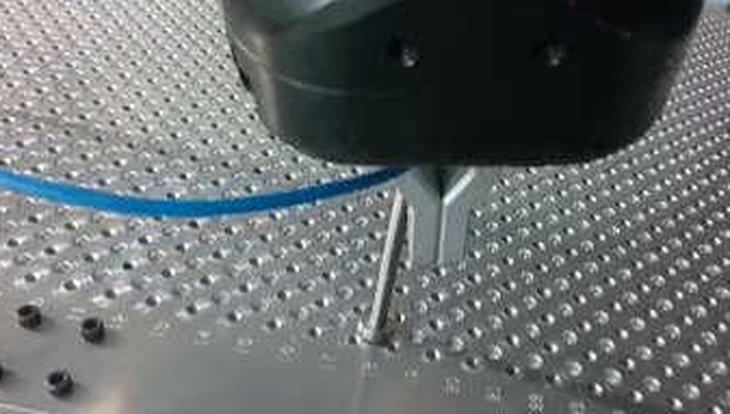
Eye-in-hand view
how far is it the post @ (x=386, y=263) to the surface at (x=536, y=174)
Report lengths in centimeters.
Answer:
Close to 20.3 cm.
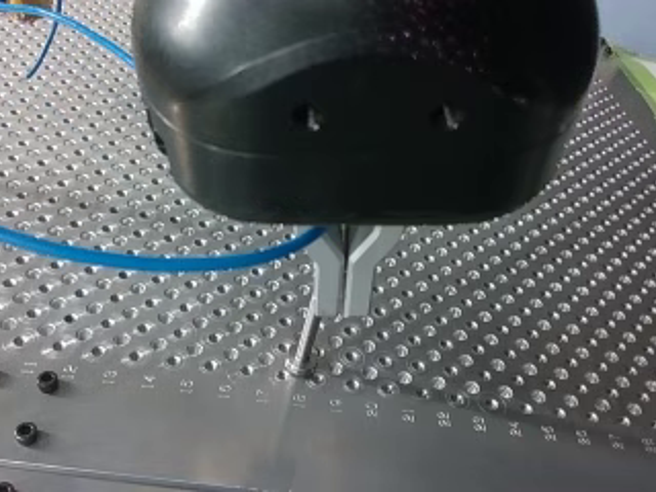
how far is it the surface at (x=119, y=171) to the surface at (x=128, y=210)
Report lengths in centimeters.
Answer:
Close to 4.6 cm.
